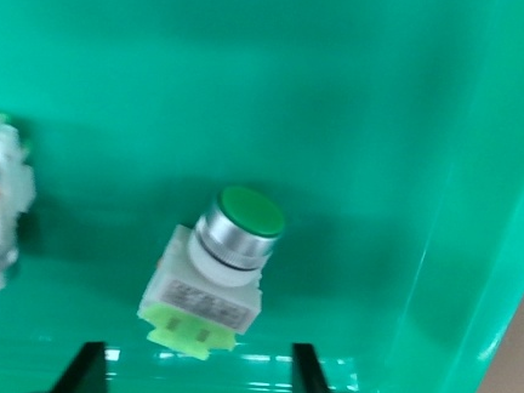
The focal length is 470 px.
The move that takes the tool tip to the green tray located at (387, 61), in its own frame, is 0.060 metres to the right, 0.103 metres up and 0.009 metres back.
You point straight at the round green cap located at (250, 209) after moving 0.018 metres to the right and 0.055 metres up.
